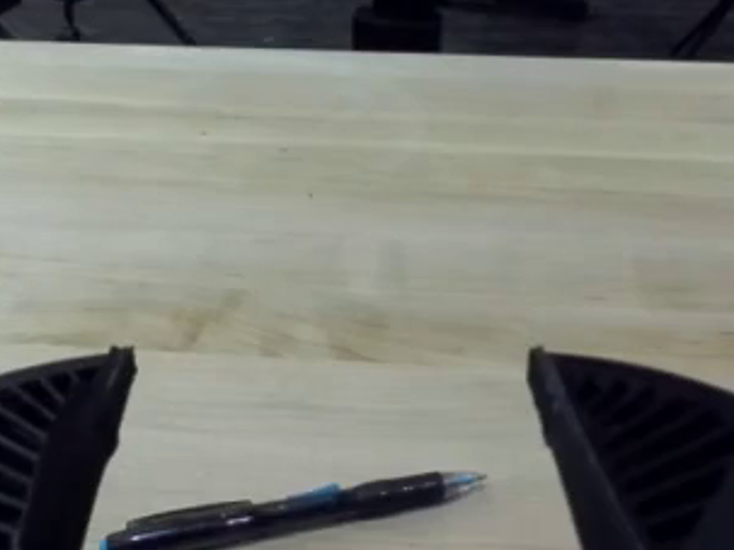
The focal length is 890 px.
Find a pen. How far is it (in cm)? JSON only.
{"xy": [211, 526], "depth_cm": 32.7}
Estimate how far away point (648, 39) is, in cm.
261.4
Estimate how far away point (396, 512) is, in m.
0.340
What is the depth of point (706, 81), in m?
0.608
